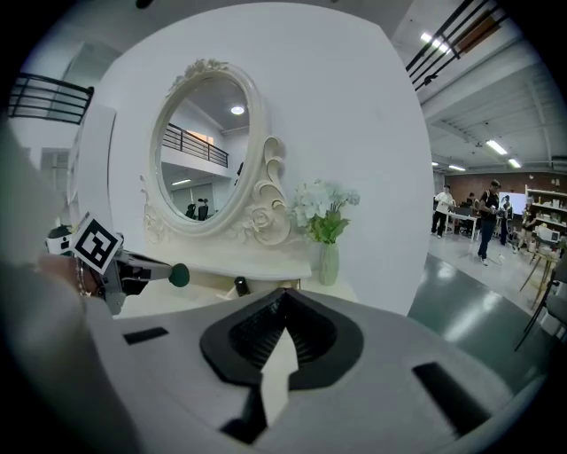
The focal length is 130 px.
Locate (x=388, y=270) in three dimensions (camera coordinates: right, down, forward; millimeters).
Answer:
(398, 185, 424)

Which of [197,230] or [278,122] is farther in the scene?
[197,230]

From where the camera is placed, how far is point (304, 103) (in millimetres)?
332

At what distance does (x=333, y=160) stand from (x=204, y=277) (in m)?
0.572

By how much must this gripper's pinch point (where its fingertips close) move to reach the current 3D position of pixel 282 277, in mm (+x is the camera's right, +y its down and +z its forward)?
(0, 59, 158)

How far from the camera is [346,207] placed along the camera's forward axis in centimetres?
39.2

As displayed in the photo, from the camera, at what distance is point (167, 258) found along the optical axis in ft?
1.103

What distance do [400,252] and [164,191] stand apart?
971 mm

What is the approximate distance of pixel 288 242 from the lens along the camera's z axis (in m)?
0.384

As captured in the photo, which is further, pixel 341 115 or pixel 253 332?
pixel 341 115

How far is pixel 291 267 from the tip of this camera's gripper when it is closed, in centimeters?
19.6

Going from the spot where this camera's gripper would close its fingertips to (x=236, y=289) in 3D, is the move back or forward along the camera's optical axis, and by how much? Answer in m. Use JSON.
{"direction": "forward", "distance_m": 0.156}

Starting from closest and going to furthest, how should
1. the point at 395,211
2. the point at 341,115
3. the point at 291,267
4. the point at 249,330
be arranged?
the point at 249,330 < the point at 291,267 < the point at 341,115 < the point at 395,211

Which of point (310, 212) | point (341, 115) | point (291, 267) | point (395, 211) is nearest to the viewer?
point (310, 212)

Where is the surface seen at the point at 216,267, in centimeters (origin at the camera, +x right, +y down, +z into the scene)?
(-17.0, 10.9, 29.8)

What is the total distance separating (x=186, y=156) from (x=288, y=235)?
5.447m

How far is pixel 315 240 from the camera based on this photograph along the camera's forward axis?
11.81 inches

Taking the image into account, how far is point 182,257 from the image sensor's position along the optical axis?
1.157 ft

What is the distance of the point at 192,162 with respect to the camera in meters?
4.074

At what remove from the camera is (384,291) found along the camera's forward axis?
44.1 centimetres

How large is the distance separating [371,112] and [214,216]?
62.9 centimetres

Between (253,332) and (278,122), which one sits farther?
(278,122)

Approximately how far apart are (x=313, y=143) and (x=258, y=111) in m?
0.186

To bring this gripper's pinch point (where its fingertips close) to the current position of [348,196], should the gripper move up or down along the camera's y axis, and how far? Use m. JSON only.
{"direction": "up", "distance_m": 0.116}

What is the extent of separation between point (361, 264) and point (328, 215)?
0.268m

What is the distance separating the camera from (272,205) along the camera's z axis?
37.3 cm

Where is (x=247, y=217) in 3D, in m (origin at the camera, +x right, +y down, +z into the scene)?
(-0.113, -0.016, 0.388)
